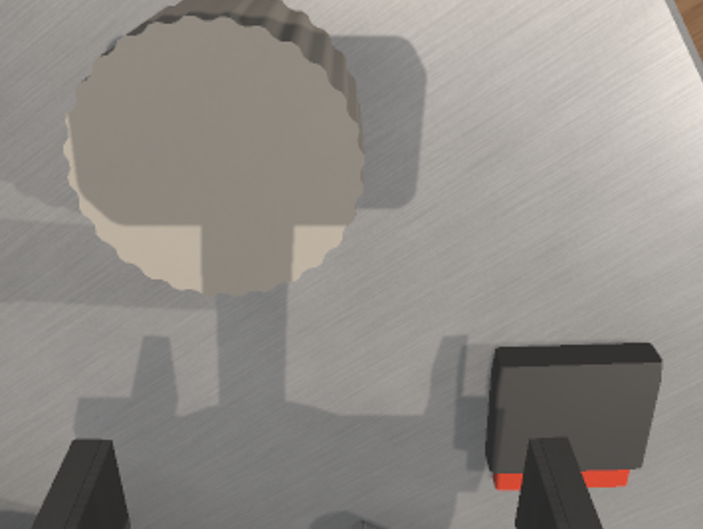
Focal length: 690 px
* **the cap at [218, 145] → the plug at [575, 407] length (mm):** 103
* **the cap at [218, 145] depth value (mm):** 106
* **the plug at [575, 407] z-depth (mm):** 159
* **straight-line distance the spot at [238, 454] to the spot at [349, 423] (mm):** 30
* **the spot at [500, 175] distance from viewpoint (mm):** 139
* **camera-to-spot at [238, 454] distance (mm):** 175
* **the spot at [294, 484] observed depth (mm):** 181
* **range to the spot at [349, 423] (mm):** 171
